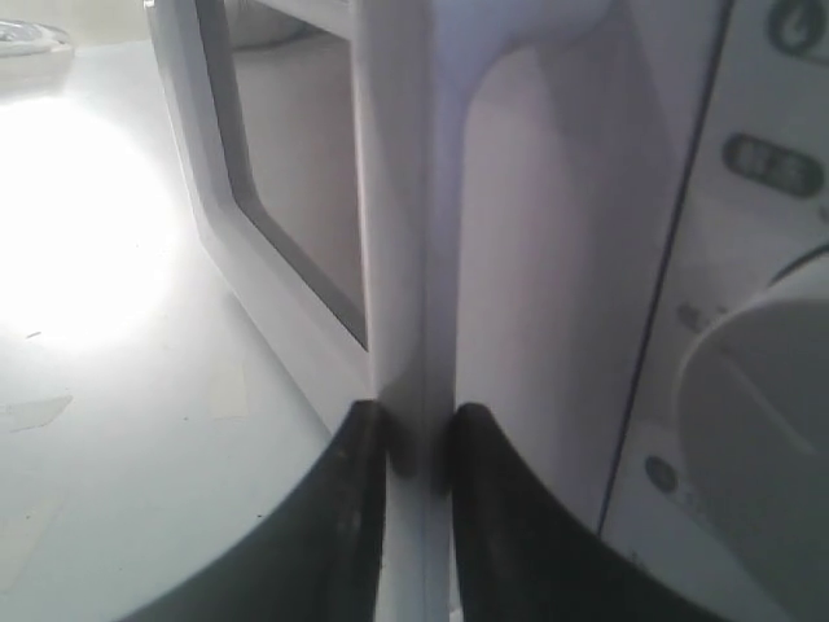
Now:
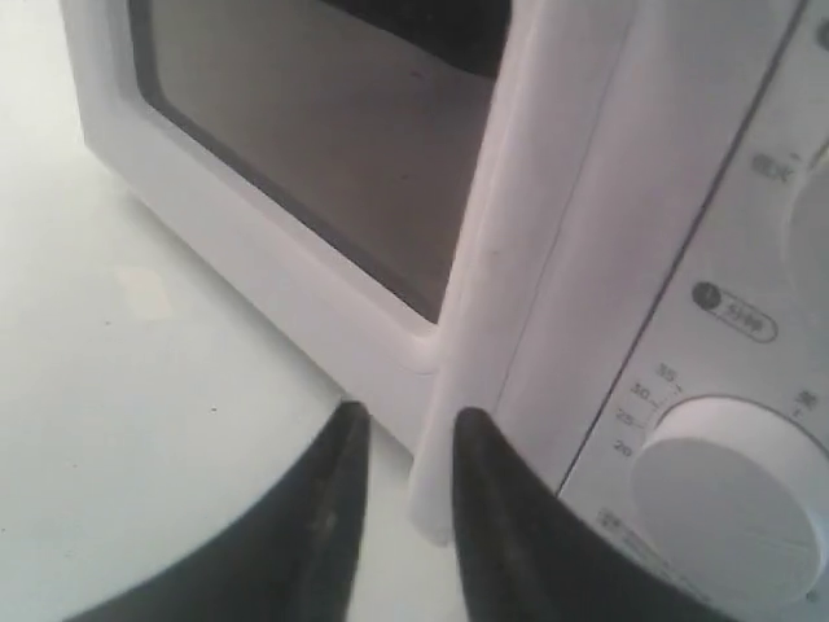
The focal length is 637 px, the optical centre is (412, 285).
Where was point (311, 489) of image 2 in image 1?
on the gripper
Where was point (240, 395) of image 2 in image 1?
hidden
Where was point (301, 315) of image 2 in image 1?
hidden
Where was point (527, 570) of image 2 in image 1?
on the gripper
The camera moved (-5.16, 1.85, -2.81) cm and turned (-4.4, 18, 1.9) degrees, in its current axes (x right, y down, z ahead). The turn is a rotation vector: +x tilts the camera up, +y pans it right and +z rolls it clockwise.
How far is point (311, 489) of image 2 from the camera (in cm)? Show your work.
Same point in image 1: it moves with the camera, so can't triangulate
Estimated depth ~ 8.5 cm
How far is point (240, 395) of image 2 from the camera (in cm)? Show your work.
Same point in image 1: hidden, so can't triangulate
Estimated depth ~ 28.5 cm
